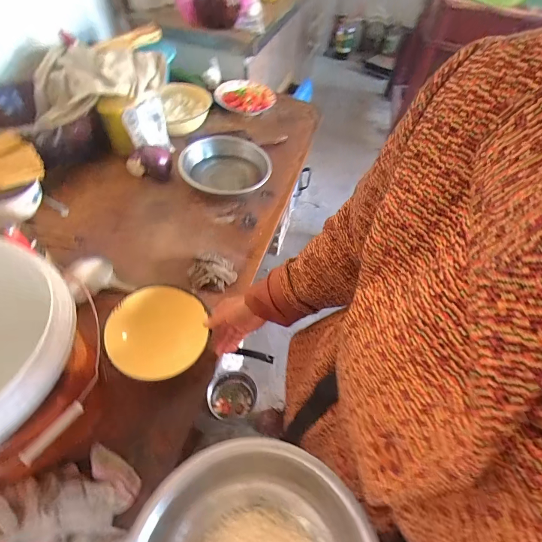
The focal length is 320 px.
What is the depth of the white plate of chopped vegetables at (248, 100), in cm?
116.8
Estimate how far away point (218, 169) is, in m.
0.862
